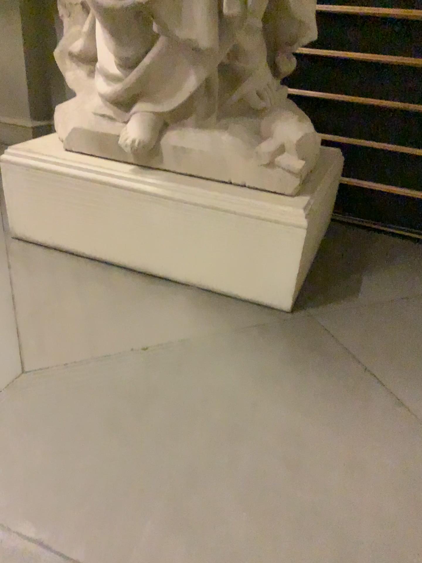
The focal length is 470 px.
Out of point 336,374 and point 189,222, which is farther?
point 189,222

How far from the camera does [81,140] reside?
92.4 inches

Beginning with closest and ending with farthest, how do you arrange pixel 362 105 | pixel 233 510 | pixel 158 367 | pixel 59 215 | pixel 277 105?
pixel 233 510 < pixel 158 367 < pixel 277 105 < pixel 59 215 < pixel 362 105

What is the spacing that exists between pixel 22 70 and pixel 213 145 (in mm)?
2683

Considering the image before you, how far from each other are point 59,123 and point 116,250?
2.49 feet

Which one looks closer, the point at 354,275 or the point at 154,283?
the point at 154,283

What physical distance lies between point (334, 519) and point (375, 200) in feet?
7.77

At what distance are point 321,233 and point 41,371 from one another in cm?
156

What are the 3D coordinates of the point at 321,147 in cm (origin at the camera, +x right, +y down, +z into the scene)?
(63, -73, 268)

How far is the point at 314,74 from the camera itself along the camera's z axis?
10.1 feet

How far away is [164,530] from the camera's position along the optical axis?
1.19 metres

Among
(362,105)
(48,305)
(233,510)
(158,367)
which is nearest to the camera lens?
(233,510)

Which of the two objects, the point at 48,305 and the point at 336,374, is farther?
the point at 48,305

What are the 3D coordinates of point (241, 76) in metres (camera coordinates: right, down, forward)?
(0.14, -0.91, 2.13)

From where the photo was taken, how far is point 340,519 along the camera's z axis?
128 cm

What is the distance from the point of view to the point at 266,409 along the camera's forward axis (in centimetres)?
161

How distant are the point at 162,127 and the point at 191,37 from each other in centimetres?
54

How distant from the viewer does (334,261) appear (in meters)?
2.66

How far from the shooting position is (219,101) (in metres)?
2.16

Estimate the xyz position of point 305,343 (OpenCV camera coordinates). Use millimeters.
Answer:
(401, 285, 1966)

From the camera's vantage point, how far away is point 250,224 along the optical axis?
2.05m

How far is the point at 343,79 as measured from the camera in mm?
3018

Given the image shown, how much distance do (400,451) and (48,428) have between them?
1.13 metres
